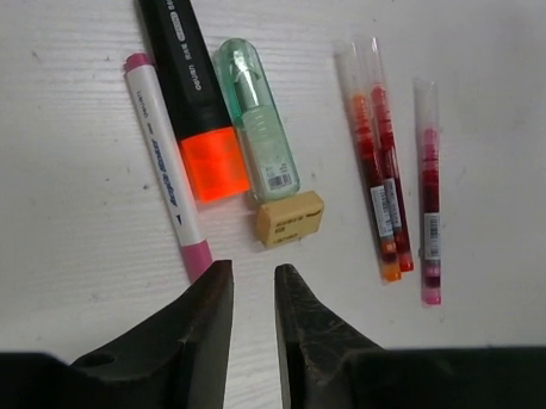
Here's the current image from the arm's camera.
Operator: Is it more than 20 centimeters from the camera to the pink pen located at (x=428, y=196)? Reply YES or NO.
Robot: YES
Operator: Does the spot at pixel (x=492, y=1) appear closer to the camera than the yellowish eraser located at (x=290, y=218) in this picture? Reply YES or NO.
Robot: NO
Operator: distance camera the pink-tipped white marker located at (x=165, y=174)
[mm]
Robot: about 219 millimeters
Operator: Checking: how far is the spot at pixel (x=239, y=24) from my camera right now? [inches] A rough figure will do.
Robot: about 10 inches
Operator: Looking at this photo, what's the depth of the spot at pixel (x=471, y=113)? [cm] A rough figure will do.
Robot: about 32 centimeters
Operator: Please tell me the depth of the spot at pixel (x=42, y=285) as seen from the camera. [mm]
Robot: about 199 millimeters
